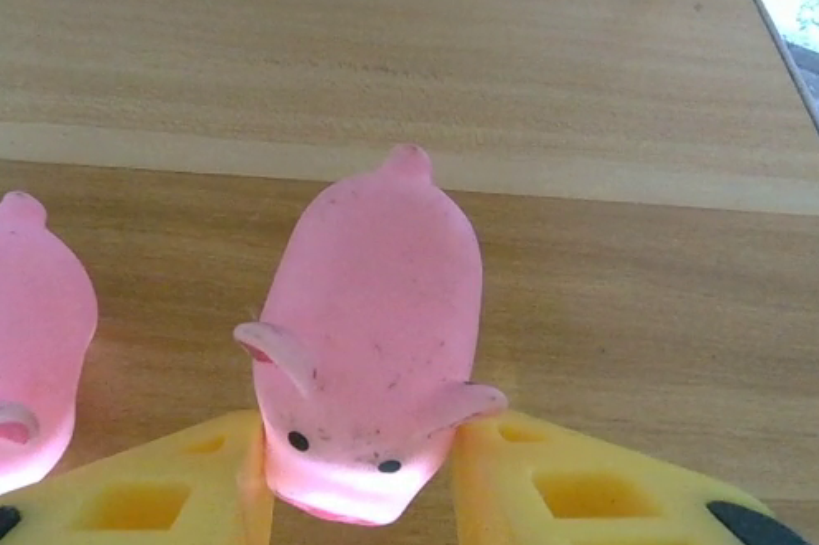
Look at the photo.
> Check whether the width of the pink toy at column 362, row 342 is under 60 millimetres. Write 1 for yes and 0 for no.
1
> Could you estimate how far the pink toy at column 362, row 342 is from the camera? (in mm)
80 millimetres
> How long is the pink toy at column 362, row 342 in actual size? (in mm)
44 millimetres
